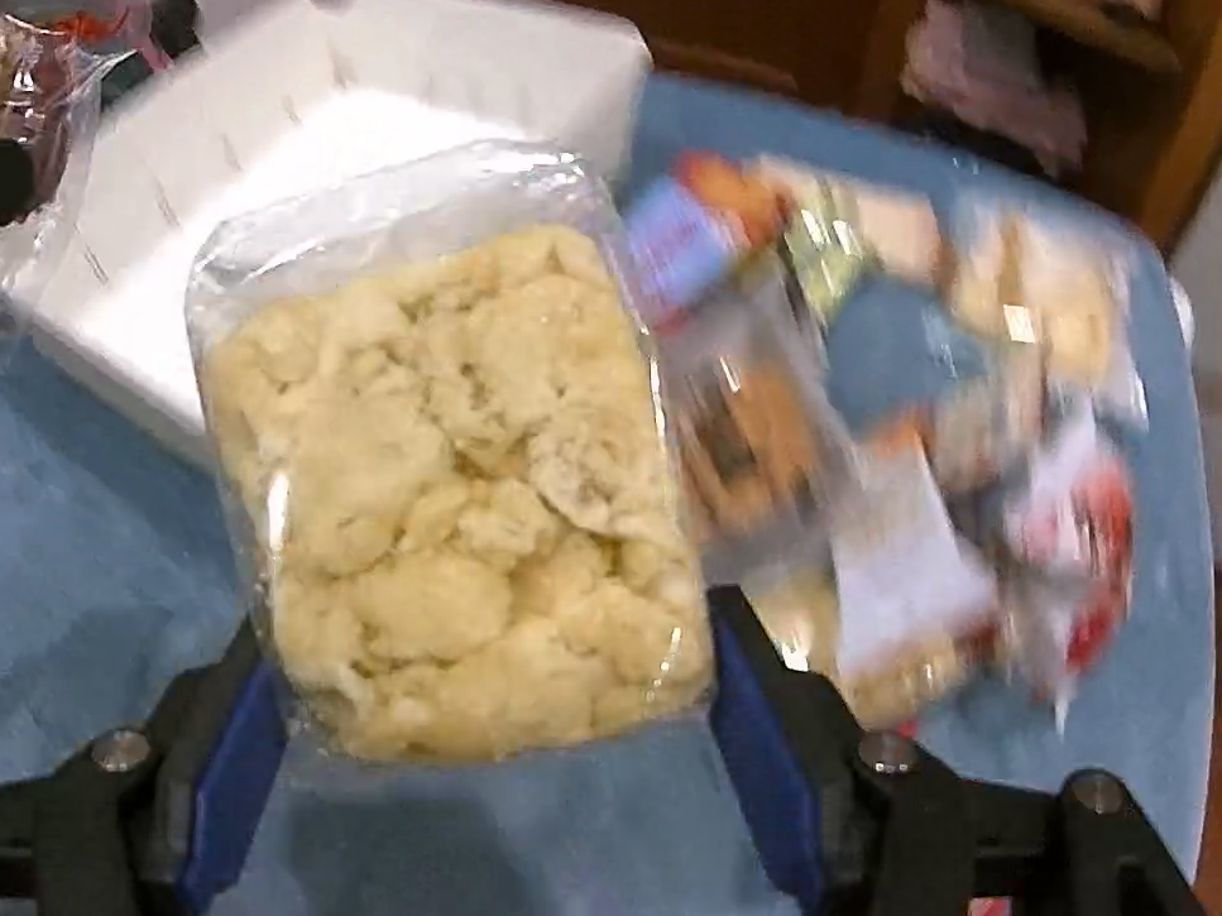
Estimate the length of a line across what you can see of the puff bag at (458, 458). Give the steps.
Physical size: about 6.0 cm
Edges: (229, 513), (662, 411)
Size in pixels = sqrt((662 - 229)^2 + (513 - 411)^2) = 445 px
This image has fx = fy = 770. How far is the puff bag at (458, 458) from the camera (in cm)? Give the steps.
Distance = focal length * physical size / size in pixels = 770 * 6.0 / 445 = 10.4 cm
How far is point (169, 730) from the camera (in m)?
0.080
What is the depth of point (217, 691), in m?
0.086
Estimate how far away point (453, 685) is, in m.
0.092
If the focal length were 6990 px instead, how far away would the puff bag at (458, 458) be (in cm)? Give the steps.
Distance = focal length * physical size / size in pixels = 6990 * 6.0 / 445 = 94.2 cm
